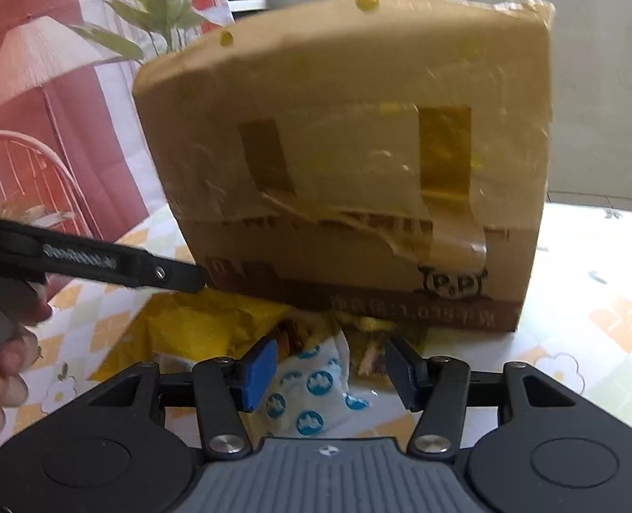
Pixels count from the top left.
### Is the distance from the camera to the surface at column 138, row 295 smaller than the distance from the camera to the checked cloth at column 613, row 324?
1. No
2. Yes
1

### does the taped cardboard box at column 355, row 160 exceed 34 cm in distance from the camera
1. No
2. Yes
1

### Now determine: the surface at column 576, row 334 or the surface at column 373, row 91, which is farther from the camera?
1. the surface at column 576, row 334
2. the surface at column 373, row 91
1

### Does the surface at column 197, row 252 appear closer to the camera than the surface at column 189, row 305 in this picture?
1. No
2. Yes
1

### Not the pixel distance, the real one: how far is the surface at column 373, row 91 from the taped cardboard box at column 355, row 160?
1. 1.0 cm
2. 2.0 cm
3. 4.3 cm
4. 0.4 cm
3

